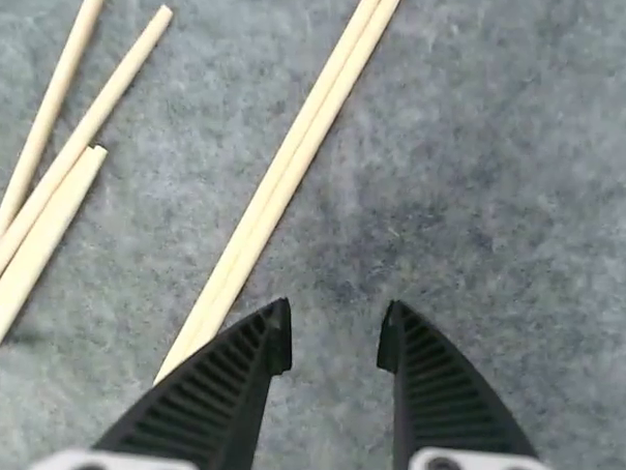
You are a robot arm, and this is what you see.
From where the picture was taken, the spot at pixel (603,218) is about 5.5 inches away.
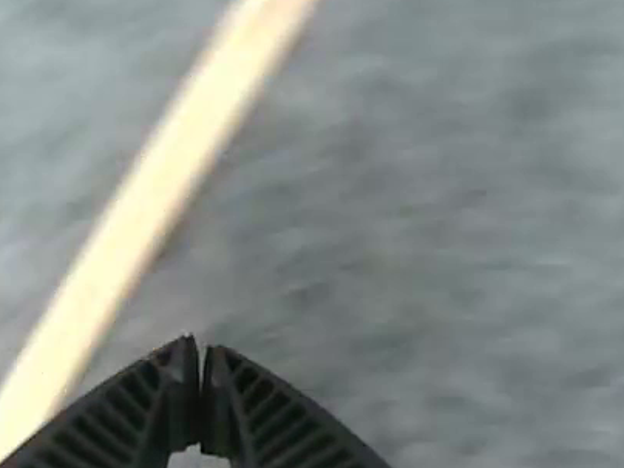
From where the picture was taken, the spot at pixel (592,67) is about 5.6 inches away.
